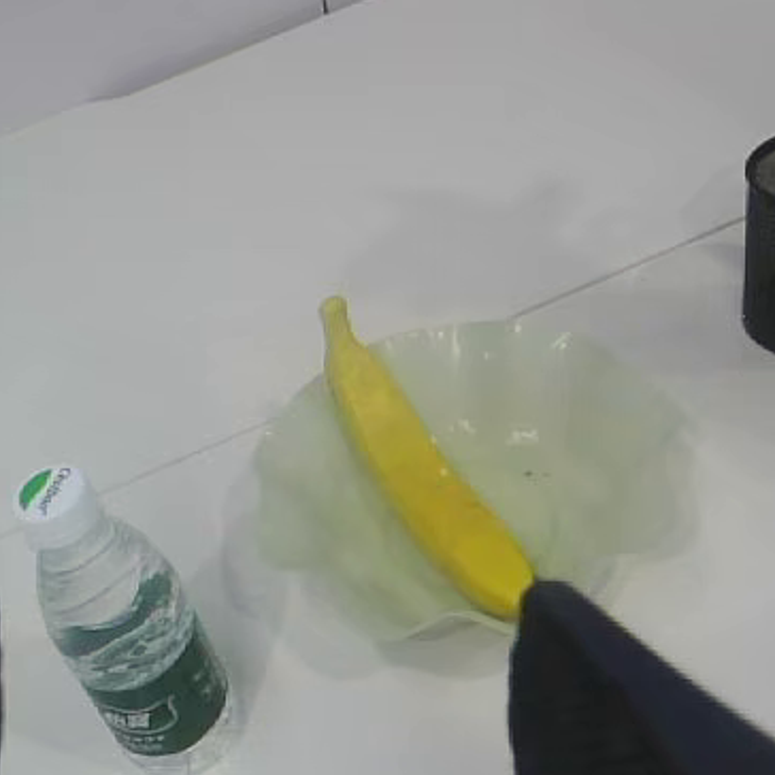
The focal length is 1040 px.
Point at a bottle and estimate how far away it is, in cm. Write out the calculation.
Location: (120, 620)
Endpoints: (65, 657), (178, 584)
Apparent size = sqrt((178 - 65)**2 + (657 - 584)**2) = 135 px
Real size ~ 5.5 cm
Depth = focal length * real size / apparent size = 1040 * 5.5 / 135 = 42.4 cm
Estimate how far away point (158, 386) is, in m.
0.73
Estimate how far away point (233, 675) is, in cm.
53.1
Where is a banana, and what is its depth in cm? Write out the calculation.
Location: (456, 533)
Endpoints: (379, 488), (436, 447)
Apparent size = sqrt((436 - 379)**2 + (488 - 447)**2) = 70 px
Real size ~ 3.7 cm
Depth = focal length * real size / apparent size = 1040 * 3.7 / 70 = 55.0 cm
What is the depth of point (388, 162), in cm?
86.5
